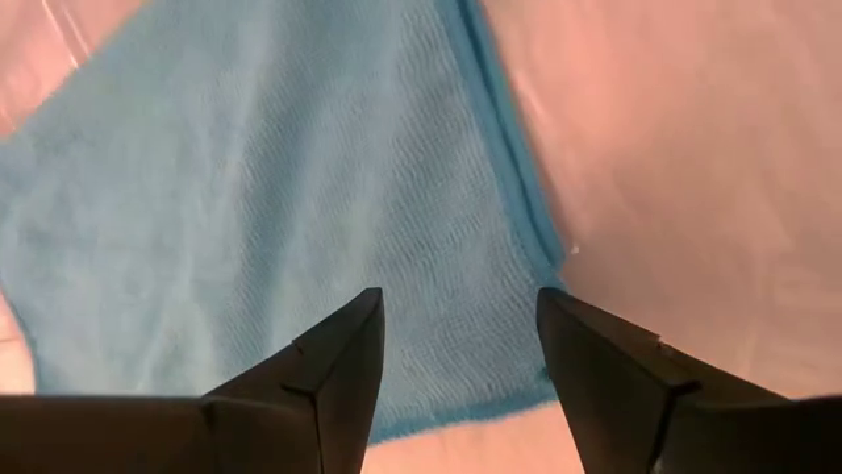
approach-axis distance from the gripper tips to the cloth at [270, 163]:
7.9 cm
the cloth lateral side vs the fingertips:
left
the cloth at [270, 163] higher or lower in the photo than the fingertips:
higher
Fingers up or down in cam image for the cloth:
up
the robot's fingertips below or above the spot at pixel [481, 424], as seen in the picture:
above
